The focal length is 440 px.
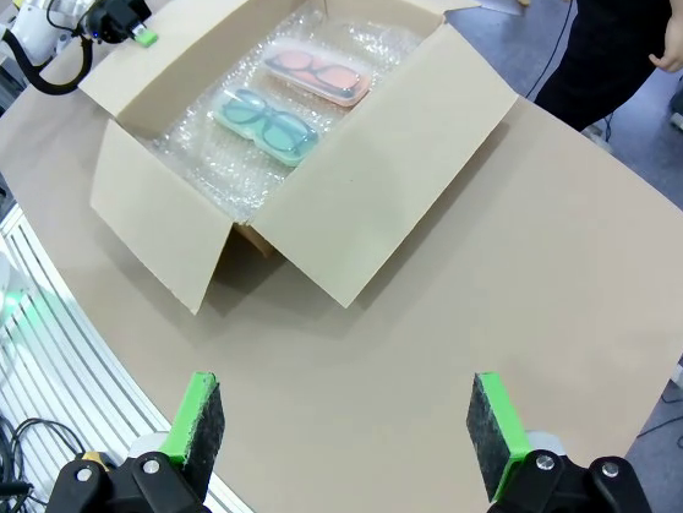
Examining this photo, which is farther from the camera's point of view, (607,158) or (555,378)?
(607,158)

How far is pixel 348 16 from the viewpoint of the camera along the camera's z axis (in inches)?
23.63

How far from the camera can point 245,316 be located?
49.0 cm

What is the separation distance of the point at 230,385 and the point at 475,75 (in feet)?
1.490

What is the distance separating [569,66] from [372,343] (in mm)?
794

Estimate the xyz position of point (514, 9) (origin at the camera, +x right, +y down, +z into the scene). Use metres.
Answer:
(0.800, -1.171, 1.757)

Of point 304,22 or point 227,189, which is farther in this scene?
point 304,22

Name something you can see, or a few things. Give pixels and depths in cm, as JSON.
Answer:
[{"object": "mint green case", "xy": [261, 124], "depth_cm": 53.4}, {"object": "pink case", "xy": [315, 72], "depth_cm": 56.2}]

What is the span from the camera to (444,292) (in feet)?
1.518

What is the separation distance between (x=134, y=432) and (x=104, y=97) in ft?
1.651

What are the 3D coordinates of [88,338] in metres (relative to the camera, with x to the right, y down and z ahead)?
(-0.441, 0.138, 0.679)

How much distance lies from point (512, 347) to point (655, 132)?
1581 millimetres

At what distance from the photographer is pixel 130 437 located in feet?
2.014

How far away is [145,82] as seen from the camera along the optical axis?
0.514 meters

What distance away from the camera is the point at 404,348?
45.0cm

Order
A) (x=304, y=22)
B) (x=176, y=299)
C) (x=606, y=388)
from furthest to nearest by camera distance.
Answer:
(x=304, y=22) → (x=176, y=299) → (x=606, y=388)

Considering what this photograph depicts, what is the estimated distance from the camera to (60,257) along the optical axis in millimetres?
568

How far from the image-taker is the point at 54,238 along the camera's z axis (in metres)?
0.583
